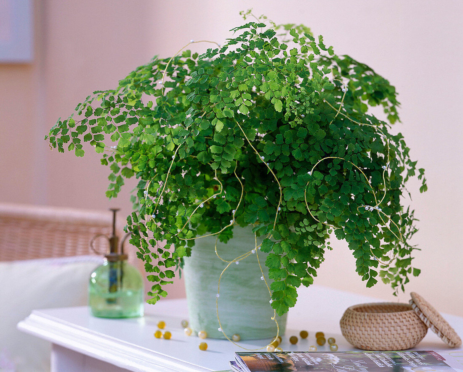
closer to camera: the potted plant located at (256, 162) or the green glass bottle located at (116, 285)?
Answer:
the potted plant
how far the surface at (220, 271) from the potted plant located at (256, 162)
Answer:
166 mm
What distance is there between the green glass bottle located at (116, 285) and the metal spray mechanism located at (113, 242)?
Answer:
85 mm
how far behind the woven basket located at (383, 326), depth-wise, is the metal spray mechanism located at (113, 242)?
Answer:
297 mm
How much larger is the depth of the surface at (400, 292) than that of the surface at (81, 127)?
Answer:
488 mm
distance from the surface at (81, 127) to the pale green ceramic pot located at (233, 289)?
Answer:
309 mm
If you stretched a string from the surface at (172, 241) straight to the woven basket located at (383, 326), how long would it be?
Answer:
304 mm
